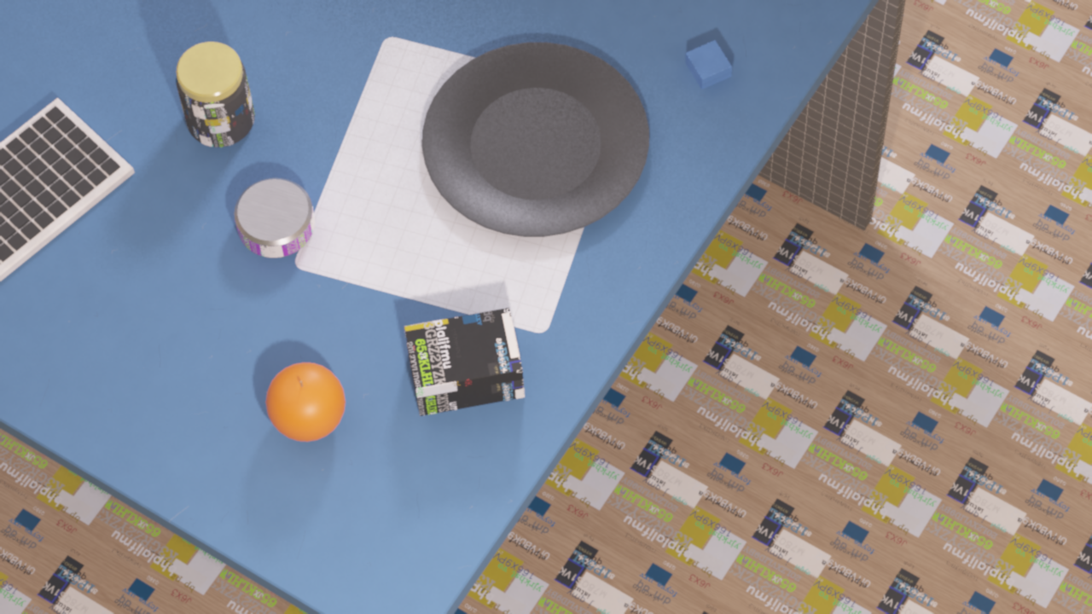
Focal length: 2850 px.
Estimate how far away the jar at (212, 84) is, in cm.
325.3
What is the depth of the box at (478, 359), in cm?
295.5
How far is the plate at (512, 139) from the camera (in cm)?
315.3
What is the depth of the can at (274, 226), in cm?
321.1
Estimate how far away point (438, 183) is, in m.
3.116
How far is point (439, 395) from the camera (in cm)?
296.7
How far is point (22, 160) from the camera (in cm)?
314.2
